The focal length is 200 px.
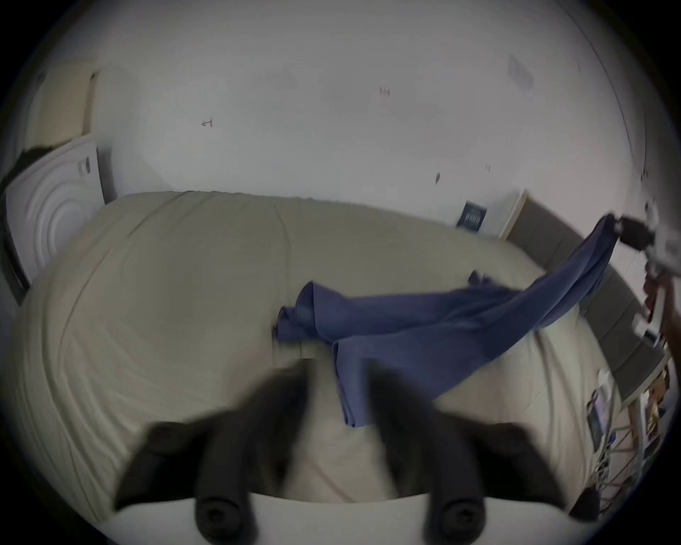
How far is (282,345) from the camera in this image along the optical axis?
0.225 meters

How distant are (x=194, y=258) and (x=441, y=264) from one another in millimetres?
518

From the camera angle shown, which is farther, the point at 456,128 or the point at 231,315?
the point at 456,128

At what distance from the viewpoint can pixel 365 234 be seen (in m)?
0.476

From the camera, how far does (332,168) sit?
708 mm

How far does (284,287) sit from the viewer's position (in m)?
0.299

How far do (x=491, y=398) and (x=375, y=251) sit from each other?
13.75 inches

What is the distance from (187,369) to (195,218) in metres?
0.407

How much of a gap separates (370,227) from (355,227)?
4.5 cm

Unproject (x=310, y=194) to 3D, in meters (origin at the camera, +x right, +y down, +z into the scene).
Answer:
(-0.123, -0.317, 0.767)

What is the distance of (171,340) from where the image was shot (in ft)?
0.621

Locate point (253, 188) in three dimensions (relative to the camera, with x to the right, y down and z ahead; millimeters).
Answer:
(-348, -339, 714)

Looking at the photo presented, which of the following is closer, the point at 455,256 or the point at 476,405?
the point at 476,405

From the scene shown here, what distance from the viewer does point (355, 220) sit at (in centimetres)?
53.2

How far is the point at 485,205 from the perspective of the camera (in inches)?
33.90

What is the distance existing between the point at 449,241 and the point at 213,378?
629mm

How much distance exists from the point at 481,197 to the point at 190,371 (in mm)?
1230

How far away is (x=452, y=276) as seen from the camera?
398 mm

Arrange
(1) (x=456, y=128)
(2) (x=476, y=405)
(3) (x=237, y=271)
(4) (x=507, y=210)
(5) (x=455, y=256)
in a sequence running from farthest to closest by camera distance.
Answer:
(4) (x=507, y=210)
(1) (x=456, y=128)
(5) (x=455, y=256)
(3) (x=237, y=271)
(2) (x=476, y=405)

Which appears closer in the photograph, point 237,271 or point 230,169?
point 237,271

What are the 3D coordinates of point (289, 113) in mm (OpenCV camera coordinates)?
(-179, -564, 552)

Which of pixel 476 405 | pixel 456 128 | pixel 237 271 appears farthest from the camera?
pixel 456 128

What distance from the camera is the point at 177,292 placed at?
247 mm
